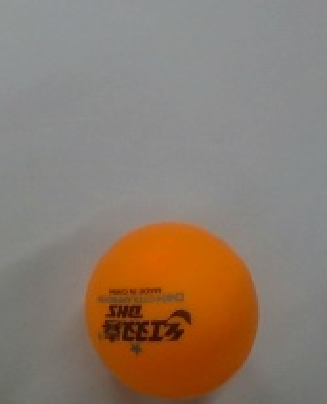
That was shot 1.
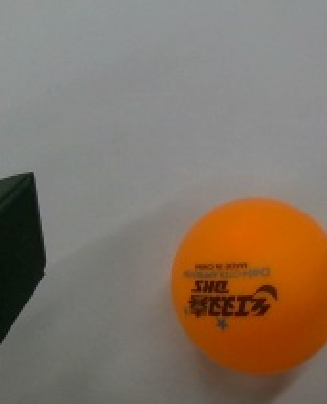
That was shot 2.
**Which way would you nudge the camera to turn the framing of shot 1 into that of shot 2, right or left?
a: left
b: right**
a

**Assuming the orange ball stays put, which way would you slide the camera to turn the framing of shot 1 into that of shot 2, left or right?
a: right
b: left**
b

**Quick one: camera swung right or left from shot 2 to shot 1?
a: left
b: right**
b

